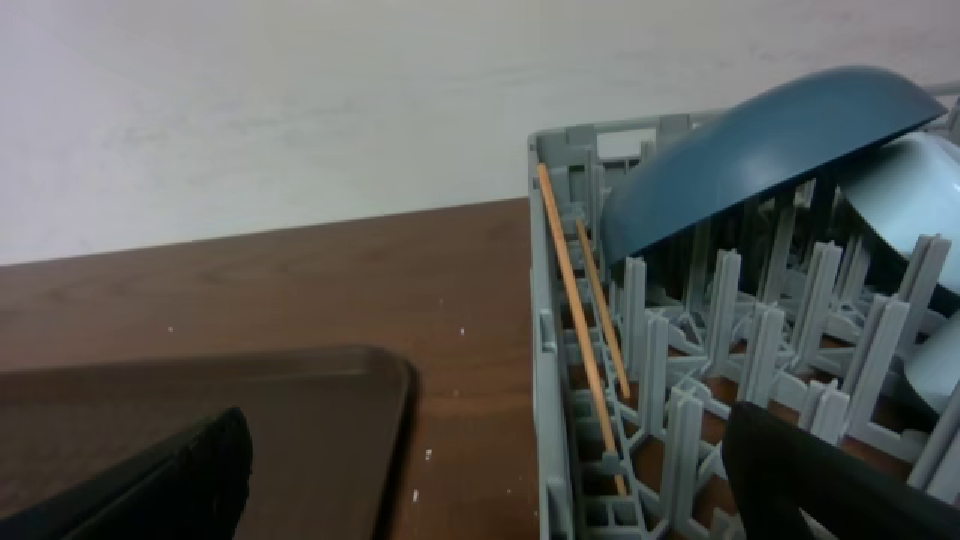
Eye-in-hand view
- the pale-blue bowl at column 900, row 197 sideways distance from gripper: right by 24 centimetres
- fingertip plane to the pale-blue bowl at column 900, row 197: 20 centimetres
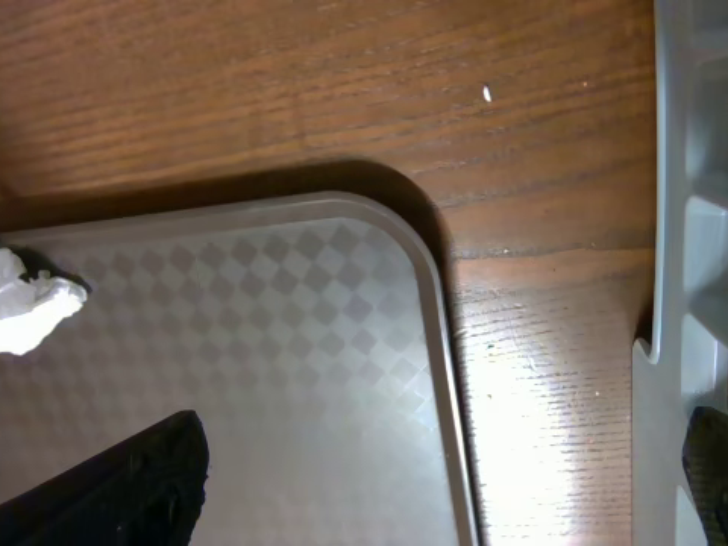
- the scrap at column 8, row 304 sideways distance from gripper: left by 22 centimetres
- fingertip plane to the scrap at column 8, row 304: 15 centimetres
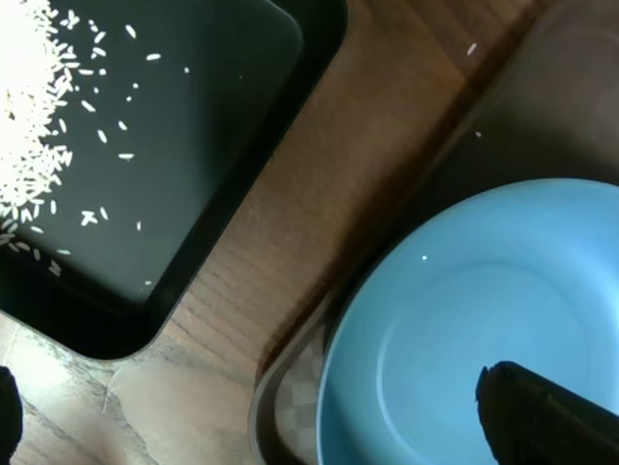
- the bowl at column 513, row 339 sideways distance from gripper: right by 14 centimetres
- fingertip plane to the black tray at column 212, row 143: 15 centimetres
